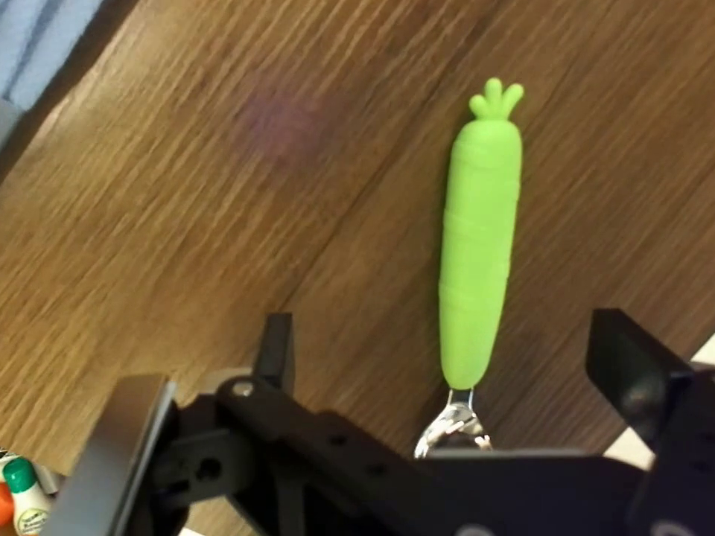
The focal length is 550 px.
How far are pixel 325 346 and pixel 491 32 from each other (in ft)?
0.36

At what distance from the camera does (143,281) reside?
6.48 inches

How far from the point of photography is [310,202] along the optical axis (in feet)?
0.55

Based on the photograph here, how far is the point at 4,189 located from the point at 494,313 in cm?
14.9

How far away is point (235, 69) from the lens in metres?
0.15

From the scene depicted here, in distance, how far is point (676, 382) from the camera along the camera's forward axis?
0.388ft

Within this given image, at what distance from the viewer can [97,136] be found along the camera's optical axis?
0.490 ft

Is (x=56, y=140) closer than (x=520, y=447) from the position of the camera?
Yes

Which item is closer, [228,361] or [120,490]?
[120,490]

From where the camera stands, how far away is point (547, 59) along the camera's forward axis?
0.540ft

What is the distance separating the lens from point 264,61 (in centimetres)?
15.1

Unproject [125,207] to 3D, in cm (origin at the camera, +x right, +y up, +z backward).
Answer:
(-6.7, 1.8, -15.7)

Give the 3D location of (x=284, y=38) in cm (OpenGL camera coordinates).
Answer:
(-2.0, 6.3, -15.0)

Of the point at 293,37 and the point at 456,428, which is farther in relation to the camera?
the point at 456,428

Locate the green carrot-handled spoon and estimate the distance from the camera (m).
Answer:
(475, 266), 0.170 m

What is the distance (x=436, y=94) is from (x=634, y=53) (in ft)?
0.21

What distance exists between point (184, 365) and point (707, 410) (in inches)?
5.59

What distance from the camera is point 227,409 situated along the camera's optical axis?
0.353 ft
